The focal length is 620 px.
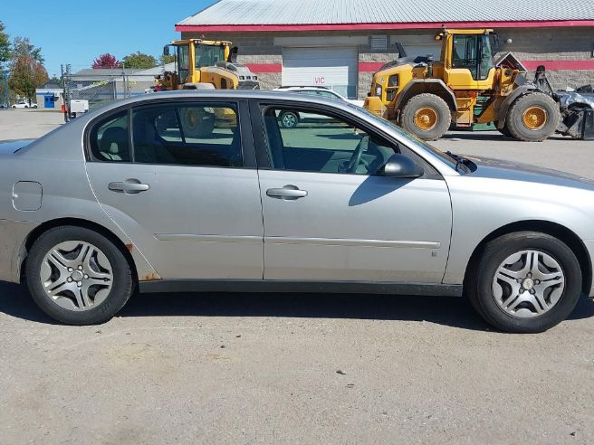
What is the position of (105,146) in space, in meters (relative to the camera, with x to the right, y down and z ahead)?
(-1.31, -0.52, 4.14)

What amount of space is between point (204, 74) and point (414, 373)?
61.6ft

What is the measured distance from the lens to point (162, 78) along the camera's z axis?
24.1 metres

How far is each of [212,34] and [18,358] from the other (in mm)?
28227

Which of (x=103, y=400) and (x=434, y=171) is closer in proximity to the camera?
(x=103, y=400)

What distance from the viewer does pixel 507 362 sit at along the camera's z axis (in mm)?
3713

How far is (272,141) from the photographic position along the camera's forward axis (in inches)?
164

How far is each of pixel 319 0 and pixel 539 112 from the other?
71.8 feet

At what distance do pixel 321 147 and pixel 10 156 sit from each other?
217 cm

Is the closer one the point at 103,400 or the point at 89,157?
the point at 103,400

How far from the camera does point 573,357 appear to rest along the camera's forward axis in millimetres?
3792

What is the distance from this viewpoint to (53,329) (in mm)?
4116

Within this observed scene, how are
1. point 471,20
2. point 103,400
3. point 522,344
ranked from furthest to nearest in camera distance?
1. point 471,20
2. point 522,344
3. point 103,400

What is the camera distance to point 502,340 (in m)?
4.03

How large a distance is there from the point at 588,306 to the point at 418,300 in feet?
4.10

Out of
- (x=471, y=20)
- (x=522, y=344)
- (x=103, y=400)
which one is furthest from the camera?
(x=471, y=20)

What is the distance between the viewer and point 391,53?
30.0 m

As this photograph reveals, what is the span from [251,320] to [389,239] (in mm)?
1136

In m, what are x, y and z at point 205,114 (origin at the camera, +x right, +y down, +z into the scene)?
(-0.63, -0.75, 4.22)

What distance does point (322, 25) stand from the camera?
29.2 m

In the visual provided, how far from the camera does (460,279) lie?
4072mm

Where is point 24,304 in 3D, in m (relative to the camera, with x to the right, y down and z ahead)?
(-2.04, 0.61, 4.59)

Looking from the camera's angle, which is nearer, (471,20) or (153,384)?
(153,384)
